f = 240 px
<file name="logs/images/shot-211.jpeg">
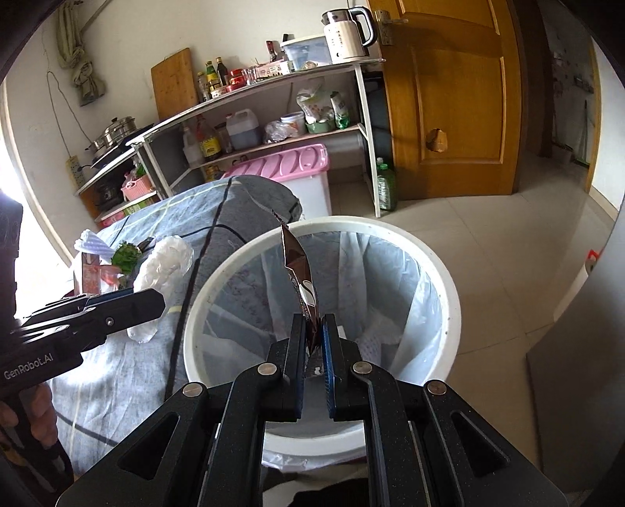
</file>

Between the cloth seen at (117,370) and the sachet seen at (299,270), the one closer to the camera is the sachet.
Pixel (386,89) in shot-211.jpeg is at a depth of 804 millimeters.
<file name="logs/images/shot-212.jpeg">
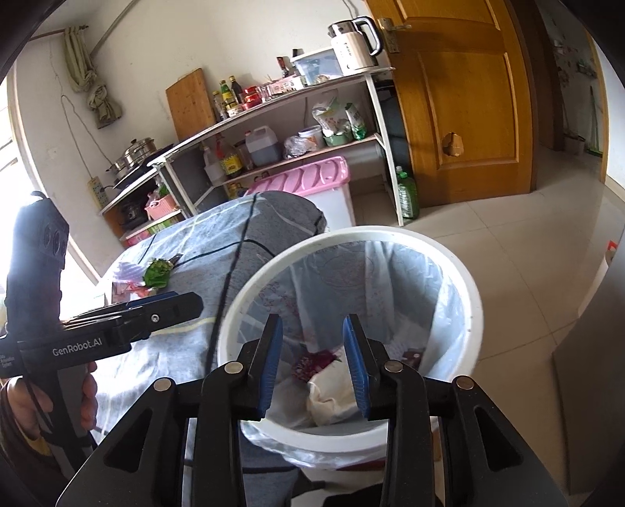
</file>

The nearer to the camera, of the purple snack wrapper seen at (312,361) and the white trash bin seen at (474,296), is the white trash bin.
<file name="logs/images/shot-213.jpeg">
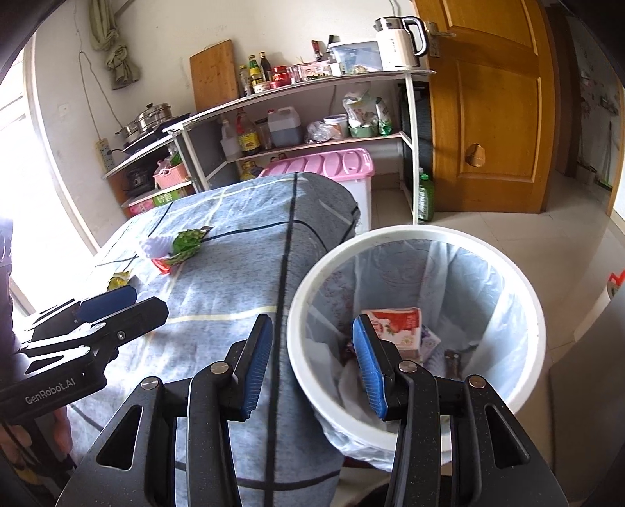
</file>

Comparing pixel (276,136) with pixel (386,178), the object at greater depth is pixel (386,178).
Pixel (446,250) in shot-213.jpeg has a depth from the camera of 258 millimeters.
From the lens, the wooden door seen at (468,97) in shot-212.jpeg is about 720 millimeters away.
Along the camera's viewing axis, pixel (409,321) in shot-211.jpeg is 223 millimeters out.
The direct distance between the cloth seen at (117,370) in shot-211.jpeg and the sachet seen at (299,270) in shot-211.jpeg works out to 232 millimeters.
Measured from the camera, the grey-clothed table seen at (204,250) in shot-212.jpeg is 383 millimeters away.
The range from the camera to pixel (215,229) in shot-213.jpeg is 374 millimeters.
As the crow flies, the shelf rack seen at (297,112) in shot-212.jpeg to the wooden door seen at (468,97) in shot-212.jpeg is 921 millimeters.
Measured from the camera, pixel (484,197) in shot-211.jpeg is 1060 millimeters away.
